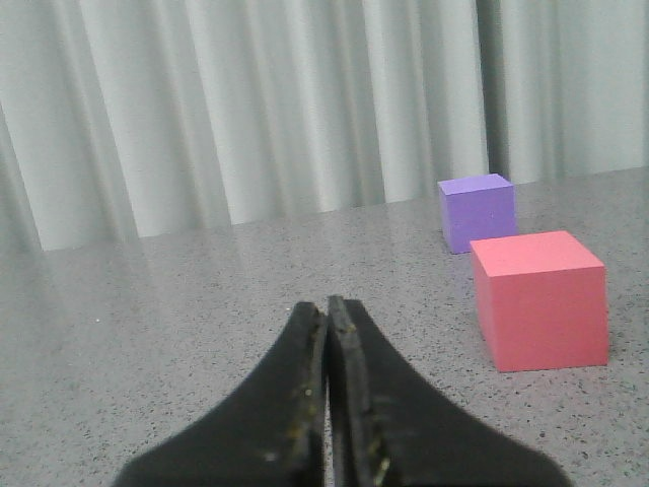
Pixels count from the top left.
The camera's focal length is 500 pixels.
**Question:** What distance is the point at 428,424 from the camera at in m? Just the number.
**Answer:** 0.068

**Question:** closer to camera: the point at 424,42 or the point at 311,331?
**Answer:** point at 311,331

**Question:** Is it the point at 390,328 or the point at 47,219 that's closer to the camera?
**Answer:** point at 390,328

**Question:** Let me check the distance from the point at 311,331 to the point at 47,219. Answer in m. Just the number.
**Answer:** 0.761

